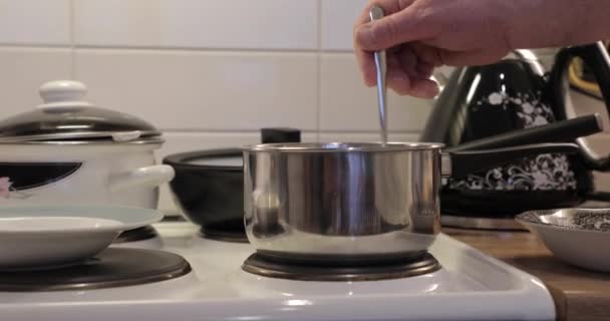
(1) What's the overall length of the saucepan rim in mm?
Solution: roughly 157 millimetres
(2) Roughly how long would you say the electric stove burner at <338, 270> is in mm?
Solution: roughly 154 millimetres
